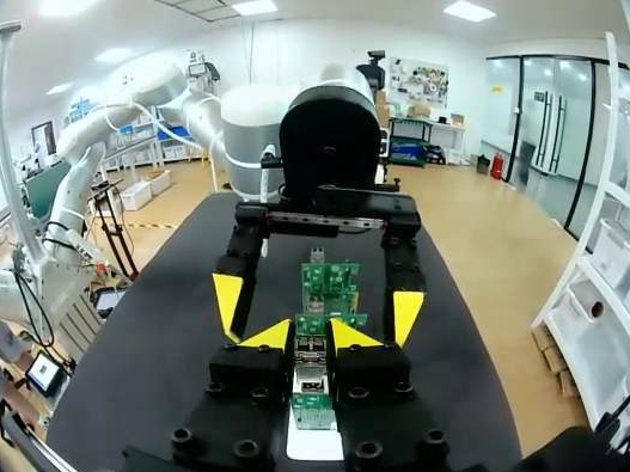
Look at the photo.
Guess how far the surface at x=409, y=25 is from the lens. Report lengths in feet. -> approximately 9.9 feet
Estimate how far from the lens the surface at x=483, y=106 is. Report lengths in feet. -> approximately 11.8 feet
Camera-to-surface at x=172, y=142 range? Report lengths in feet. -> approximately 13.8 feet
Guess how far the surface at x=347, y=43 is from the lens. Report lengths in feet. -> approximately 10.8 feet
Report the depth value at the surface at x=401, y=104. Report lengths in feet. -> approximately 12.5 feet
